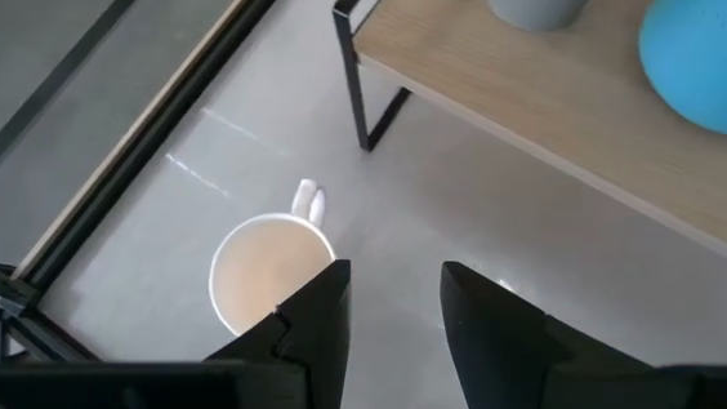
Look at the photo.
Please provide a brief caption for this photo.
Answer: White mug near a wooden shelf
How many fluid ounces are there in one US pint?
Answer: There are 16 US fluid ounces in one US pint.
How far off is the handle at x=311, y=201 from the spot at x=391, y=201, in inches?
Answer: Somewhere around 3.9 inches.
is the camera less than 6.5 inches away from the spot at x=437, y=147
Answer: Nope.
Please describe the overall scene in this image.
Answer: The photo looks down on a smooth grey surface, with two dark gripper fingers reaching in from the bottom edge. A white mug stands near the left finger, and a light wooden shelf with a black metal frame occupies the upper right. A grey object and a rounded blue object rest on the shelf, and part of another black frame with a light wooden edge is visible on the left.
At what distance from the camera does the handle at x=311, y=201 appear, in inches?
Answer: About 11.9 inches.
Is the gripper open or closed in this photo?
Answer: The gripper is open, with a clear gap between its two fingers.
